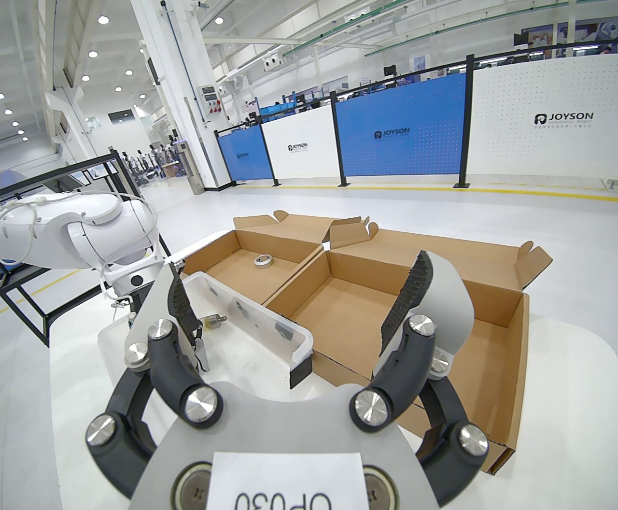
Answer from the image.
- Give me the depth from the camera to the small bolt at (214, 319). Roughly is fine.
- About 0.44 meters
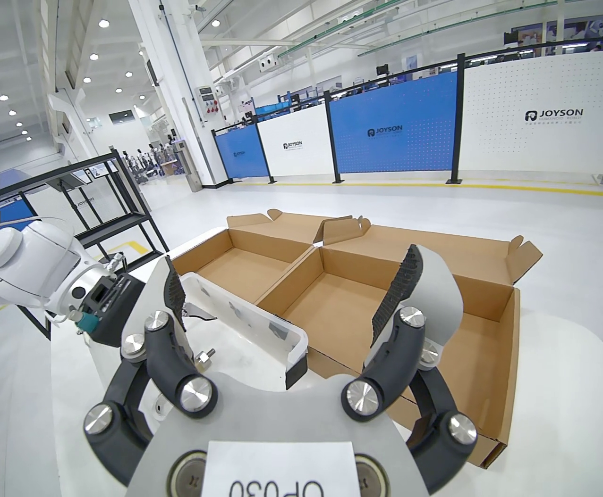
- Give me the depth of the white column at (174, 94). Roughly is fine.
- About 3.42 meters
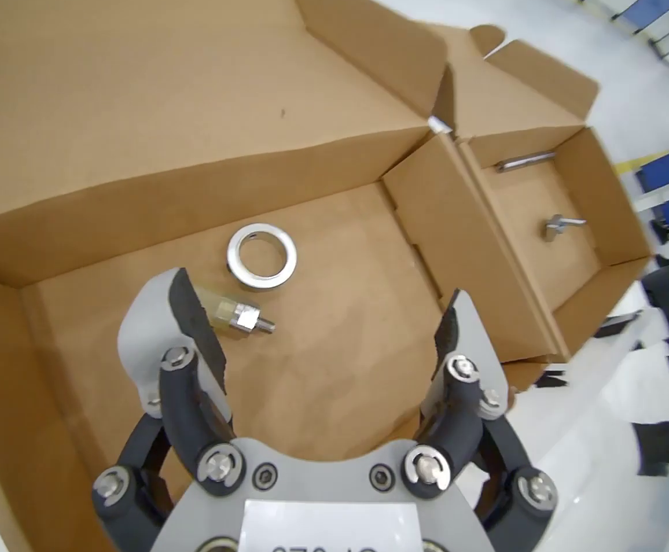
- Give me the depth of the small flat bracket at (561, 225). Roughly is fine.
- About 0.37 meters
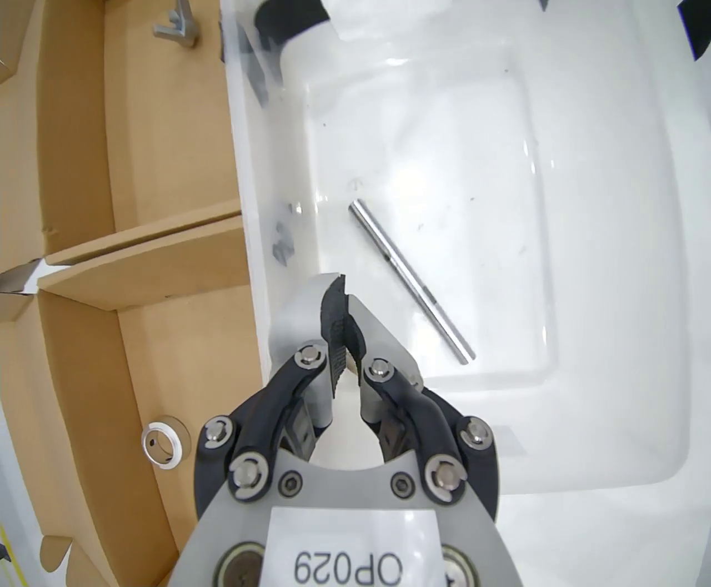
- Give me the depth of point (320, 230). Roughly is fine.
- About 0.22 meters
